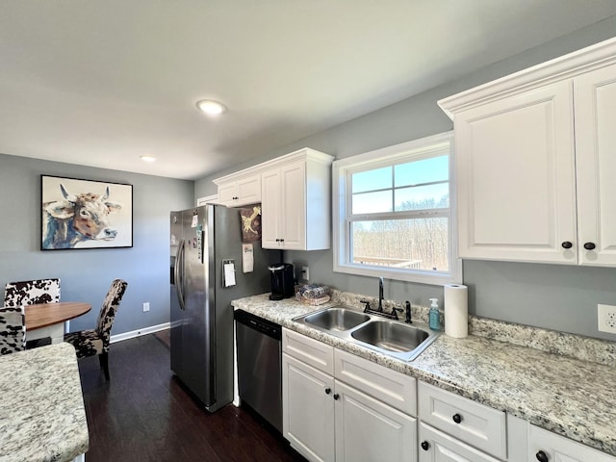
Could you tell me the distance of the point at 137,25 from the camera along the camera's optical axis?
122cm

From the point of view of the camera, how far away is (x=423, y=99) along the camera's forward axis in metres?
1.82

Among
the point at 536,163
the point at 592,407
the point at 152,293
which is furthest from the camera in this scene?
the point at 152,293

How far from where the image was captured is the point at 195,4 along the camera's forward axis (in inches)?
44.0

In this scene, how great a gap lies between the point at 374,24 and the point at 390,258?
1.51 metres

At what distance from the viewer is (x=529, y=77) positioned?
116cm

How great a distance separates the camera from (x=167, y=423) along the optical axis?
2100mm

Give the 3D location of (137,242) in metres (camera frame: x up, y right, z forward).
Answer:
(-0.17, -2.56, 3.95)

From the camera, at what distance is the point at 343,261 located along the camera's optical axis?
2.32 meters

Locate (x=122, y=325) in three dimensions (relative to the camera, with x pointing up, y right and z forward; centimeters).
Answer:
(-136, -266, 378)

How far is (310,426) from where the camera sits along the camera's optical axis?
1.67m

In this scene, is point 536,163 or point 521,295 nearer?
point 536,163

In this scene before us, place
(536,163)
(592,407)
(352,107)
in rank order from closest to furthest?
(592,407) < (536,163) < (352,107)

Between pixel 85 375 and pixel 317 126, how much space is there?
352cm

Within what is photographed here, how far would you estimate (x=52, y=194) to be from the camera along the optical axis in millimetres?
3250

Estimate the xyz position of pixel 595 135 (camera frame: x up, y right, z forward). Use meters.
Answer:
(0.37, 1.12, 1.03)

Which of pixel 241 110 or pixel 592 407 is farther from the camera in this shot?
pixel 241 110

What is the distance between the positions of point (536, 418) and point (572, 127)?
1.11 m

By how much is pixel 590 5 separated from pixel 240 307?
267cm

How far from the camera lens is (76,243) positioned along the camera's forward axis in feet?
11.2

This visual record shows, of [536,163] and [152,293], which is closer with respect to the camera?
[536,163]

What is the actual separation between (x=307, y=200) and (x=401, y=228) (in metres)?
0.78

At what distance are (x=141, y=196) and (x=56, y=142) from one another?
1.39 metres
